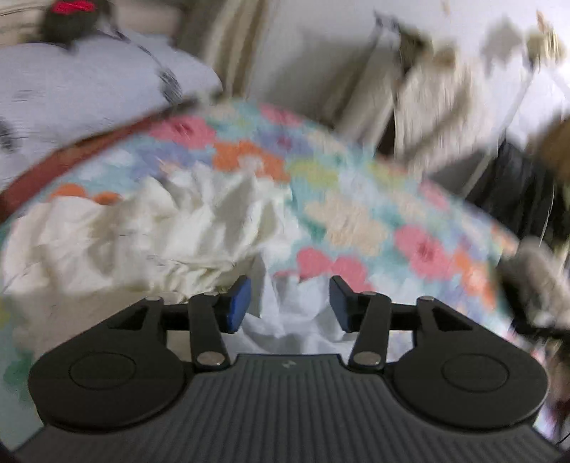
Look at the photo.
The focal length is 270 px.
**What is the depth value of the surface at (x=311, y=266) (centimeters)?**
36.1 centimeters

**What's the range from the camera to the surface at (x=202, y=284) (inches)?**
9.9 inches

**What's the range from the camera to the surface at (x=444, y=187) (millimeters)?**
1394 millimeters

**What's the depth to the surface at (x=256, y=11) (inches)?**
32.3 inches

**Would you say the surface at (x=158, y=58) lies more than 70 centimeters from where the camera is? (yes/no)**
no

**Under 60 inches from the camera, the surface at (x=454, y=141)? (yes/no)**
yes

